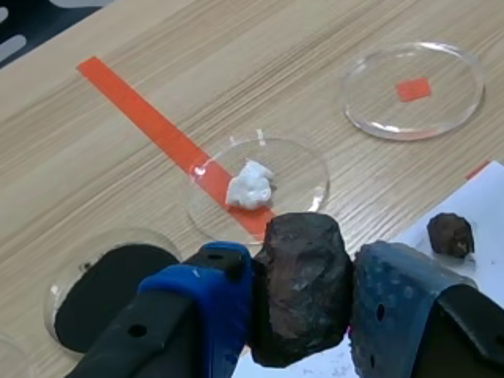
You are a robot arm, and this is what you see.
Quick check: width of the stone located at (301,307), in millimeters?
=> About 20 millimeters.
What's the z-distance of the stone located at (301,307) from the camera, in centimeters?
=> About 12.3 centimeters.
